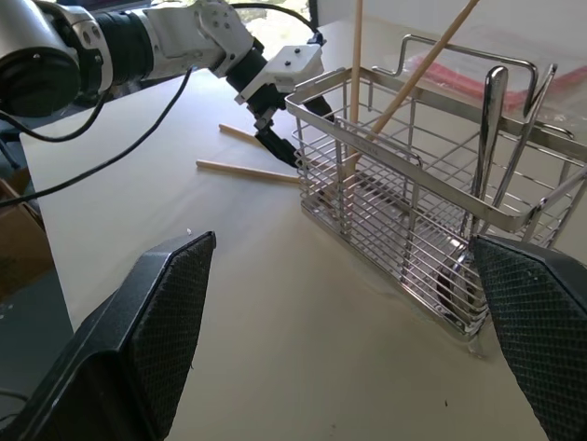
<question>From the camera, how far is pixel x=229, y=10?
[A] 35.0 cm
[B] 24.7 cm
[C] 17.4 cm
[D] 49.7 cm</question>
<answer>[A] 35.0 cm</answer>
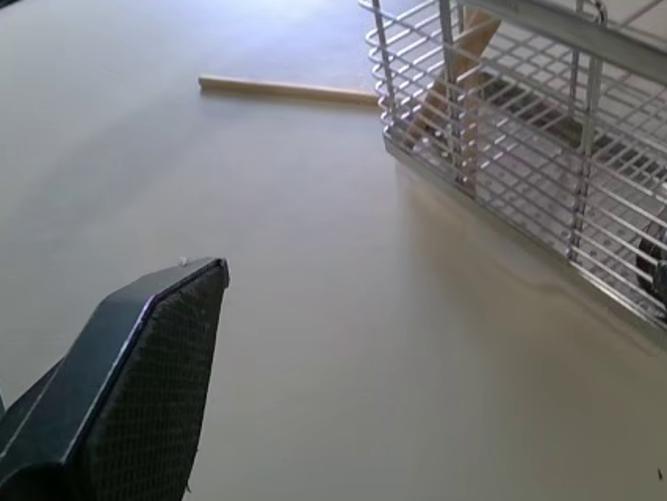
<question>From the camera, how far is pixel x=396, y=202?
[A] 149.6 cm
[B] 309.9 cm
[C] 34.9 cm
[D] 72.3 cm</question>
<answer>[C] 34.9 cm</answer>
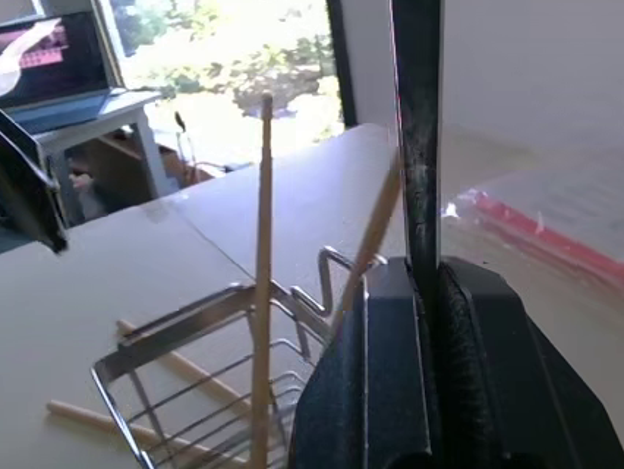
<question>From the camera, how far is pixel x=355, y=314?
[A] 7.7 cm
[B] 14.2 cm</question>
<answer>[A] 7.7 cm</answer>
